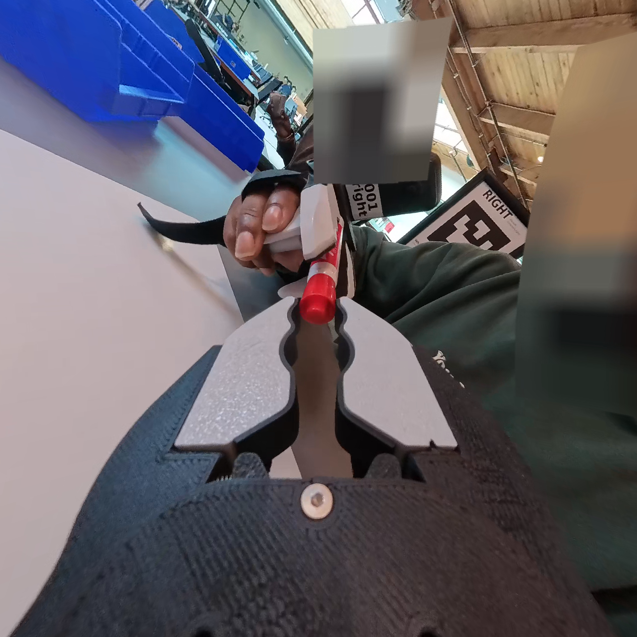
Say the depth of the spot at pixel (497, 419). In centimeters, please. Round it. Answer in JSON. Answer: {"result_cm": 27}
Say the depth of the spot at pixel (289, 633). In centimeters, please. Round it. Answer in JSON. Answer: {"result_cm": 4}
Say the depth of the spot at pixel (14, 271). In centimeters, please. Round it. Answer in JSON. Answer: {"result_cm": 15}
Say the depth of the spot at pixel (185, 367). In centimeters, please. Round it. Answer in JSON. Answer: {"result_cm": 19}
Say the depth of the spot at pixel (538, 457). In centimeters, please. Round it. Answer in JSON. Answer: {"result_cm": 24}
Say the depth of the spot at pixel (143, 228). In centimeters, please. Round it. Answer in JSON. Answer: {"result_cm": 25}
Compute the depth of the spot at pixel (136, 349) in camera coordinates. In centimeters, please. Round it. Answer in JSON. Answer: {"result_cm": 17}
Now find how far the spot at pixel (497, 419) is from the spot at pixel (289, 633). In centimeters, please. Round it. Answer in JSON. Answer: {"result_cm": 30}
